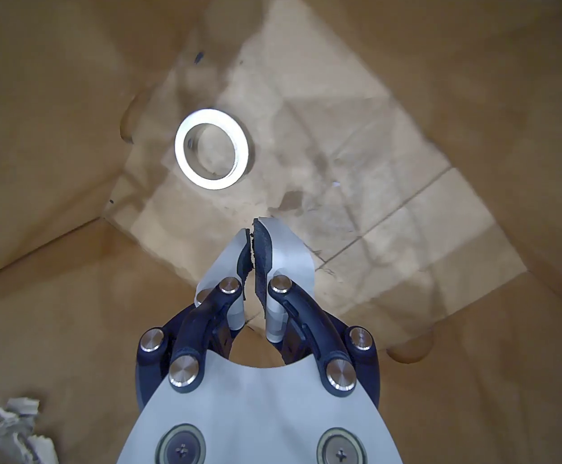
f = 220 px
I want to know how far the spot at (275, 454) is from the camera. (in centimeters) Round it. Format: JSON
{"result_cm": 5}
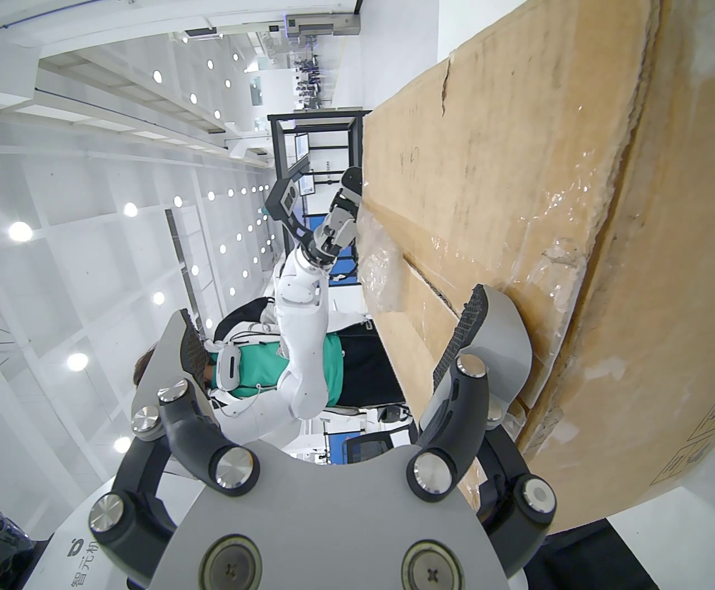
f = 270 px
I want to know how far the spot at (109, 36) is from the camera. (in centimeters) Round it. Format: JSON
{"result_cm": 241}
